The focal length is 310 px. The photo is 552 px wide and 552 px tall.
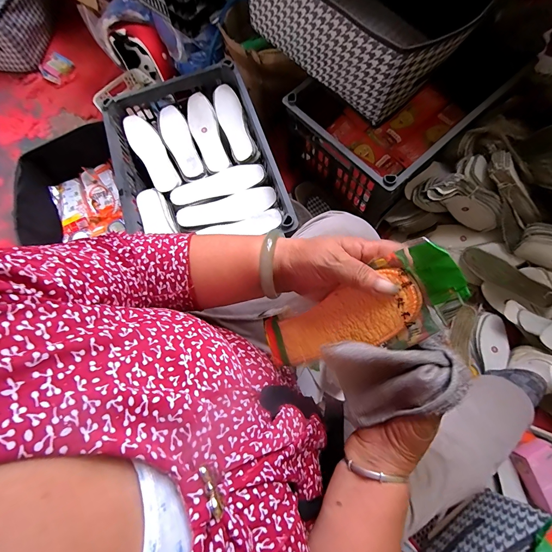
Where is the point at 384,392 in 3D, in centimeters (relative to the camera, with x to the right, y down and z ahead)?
(9.8, 10.5, 28.0)

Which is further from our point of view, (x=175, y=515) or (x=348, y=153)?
(x=348, y=153)

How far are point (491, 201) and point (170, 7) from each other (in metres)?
0.898

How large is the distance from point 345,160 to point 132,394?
2.219 ft

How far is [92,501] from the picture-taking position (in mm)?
159

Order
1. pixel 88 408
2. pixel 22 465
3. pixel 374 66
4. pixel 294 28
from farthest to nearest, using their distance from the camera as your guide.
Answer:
pixel 294 28, pixel 374 66, pixel 88 408, pixel 22 465

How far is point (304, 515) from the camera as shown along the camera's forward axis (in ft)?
0.978

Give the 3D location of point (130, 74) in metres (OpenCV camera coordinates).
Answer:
(-0.496, -0.689, 1.061)

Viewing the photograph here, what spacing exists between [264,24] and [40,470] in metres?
0.877

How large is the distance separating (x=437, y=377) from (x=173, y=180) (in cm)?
71.7

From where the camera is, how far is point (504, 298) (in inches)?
30.28

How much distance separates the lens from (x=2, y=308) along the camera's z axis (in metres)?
0.187

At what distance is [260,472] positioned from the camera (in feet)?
0.760

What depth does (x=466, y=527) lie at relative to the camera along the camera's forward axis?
0.542m

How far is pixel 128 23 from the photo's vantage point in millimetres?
963

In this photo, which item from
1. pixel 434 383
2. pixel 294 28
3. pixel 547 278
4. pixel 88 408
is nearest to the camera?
pixel 88 408

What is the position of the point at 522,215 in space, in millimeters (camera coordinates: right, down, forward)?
(610, -149, 769)

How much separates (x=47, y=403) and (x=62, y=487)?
4.4cm

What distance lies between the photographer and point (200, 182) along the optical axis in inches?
29.73

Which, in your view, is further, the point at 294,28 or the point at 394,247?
the point at 294,28

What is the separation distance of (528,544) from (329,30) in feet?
2.919

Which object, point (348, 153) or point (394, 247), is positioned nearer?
point (394, 247)

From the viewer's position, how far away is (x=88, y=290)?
0.260m
